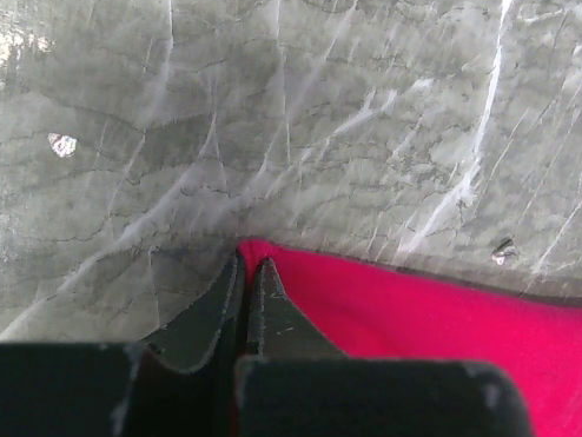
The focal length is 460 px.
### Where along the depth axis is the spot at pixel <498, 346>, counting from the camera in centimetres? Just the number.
21.6

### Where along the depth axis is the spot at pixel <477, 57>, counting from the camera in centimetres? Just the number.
17.1

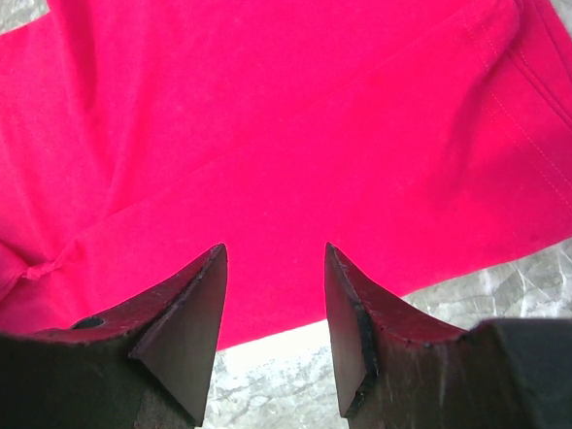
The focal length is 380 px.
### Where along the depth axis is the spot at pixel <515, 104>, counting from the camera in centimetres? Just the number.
20.6

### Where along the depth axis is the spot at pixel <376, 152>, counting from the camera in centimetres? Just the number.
23.7

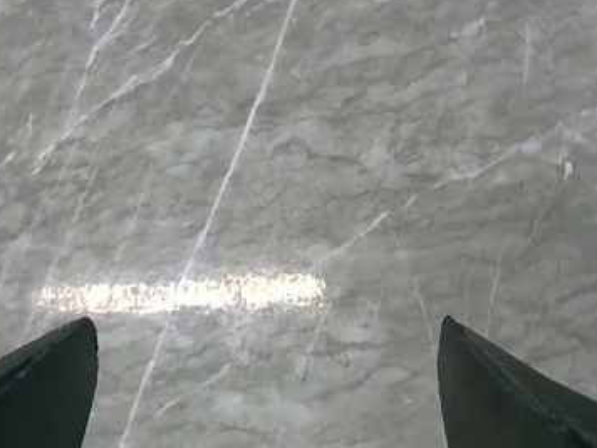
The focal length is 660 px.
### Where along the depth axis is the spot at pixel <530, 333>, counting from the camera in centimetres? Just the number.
28.8

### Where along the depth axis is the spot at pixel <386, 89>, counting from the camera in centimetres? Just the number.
32.9

